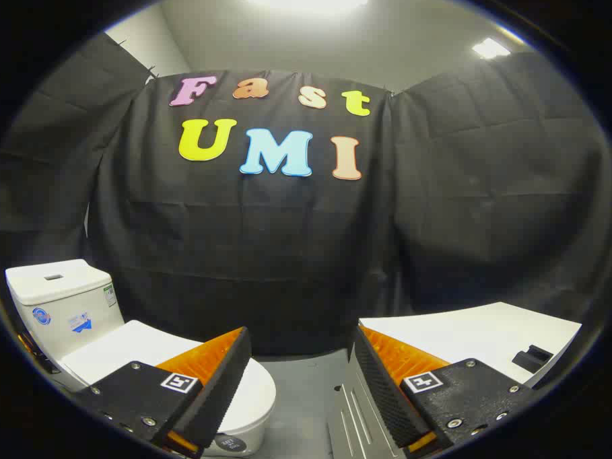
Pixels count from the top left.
> I want to know how far the spot at (279, 359) is from the camera. Round it.
1.05 m.
> What's the camera's distance to the floor located at (303, 403)? Round it.
0.62 m.
> Find the distance between the spot at (220, 149) and the camera. Round it.
1.04 m.
